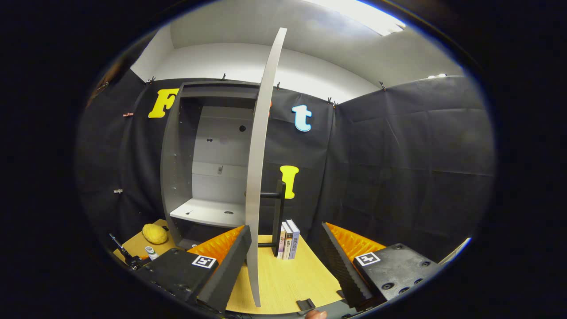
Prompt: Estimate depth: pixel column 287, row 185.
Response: 1163 mm

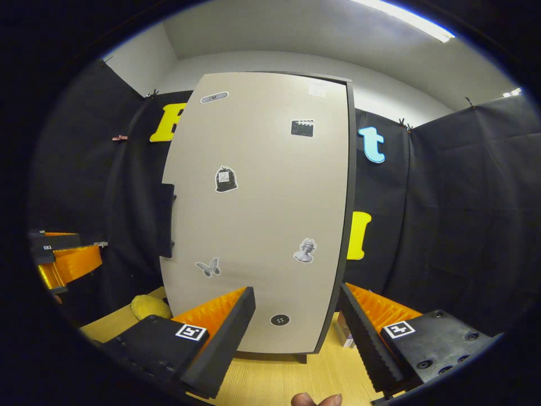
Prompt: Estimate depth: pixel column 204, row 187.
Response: 344 mm

